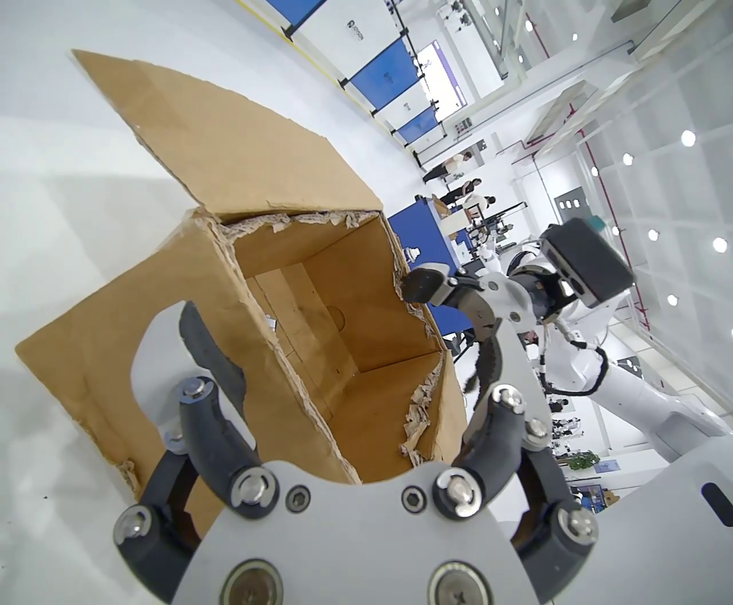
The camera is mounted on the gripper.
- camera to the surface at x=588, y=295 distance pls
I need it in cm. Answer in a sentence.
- The surface at x=588, y=295 lies at roughly 20 centimetres from the camera.
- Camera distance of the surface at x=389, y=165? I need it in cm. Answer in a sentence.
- In camera coordinates, the surface at x=389, y=165 has a depth of 454 centimetres.
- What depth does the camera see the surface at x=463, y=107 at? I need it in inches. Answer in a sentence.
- From where the picture was taken, the surface at x=463, y=107 is about 235 inches away.
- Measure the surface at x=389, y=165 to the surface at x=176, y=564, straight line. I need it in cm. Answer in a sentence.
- A string stretched from the surface at x=389, y=165 to the surface at x=176, y=564 would measure 516 centimetres.
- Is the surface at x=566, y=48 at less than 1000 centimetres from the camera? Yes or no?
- Yes
